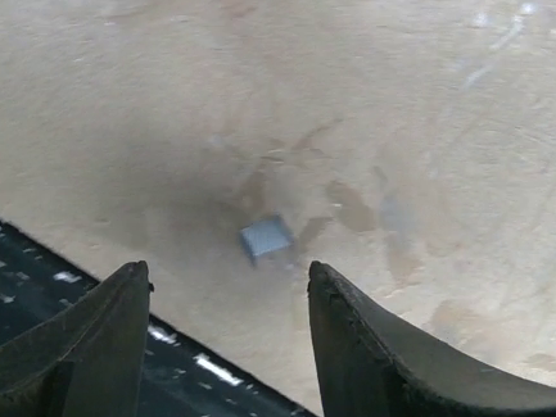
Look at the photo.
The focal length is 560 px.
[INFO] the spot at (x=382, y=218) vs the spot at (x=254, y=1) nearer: the spot at (x=254, y=1)
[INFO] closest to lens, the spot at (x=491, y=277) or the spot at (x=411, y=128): the spot at (x=411, y=128)
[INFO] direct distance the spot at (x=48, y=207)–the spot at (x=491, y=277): 0.128 m
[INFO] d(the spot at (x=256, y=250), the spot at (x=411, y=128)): 0.054 m
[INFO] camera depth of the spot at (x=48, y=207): 0.149 m
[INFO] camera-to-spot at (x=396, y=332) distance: 0.097 m
